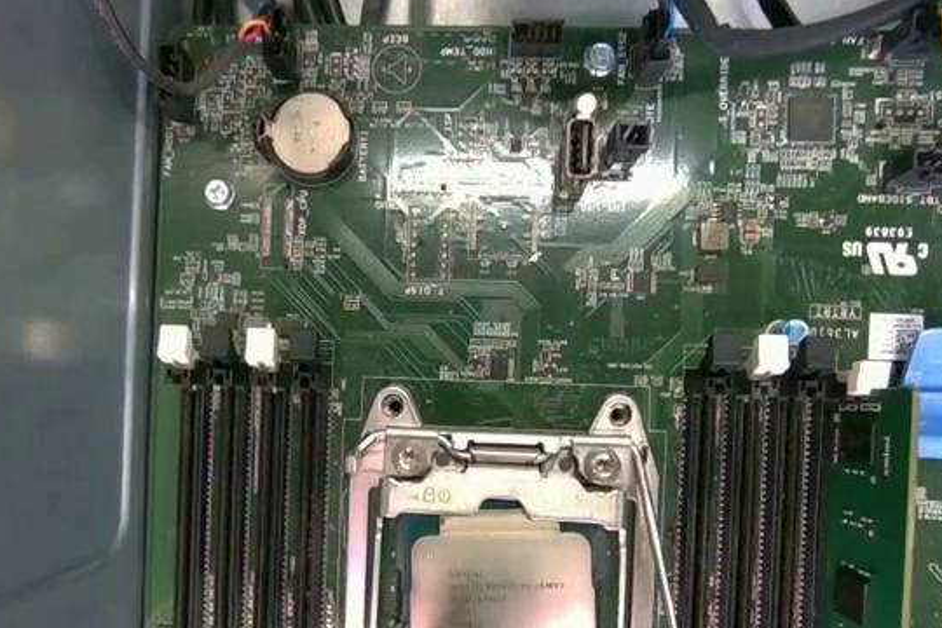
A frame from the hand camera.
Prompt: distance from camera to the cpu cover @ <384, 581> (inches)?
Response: Estimated at 6.7 in.

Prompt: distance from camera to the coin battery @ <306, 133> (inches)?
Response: Estimated at 6.7 in.

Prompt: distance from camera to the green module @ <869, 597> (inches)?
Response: Estimated at 5.7 in.

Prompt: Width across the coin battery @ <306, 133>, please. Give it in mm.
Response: About 24 mm.

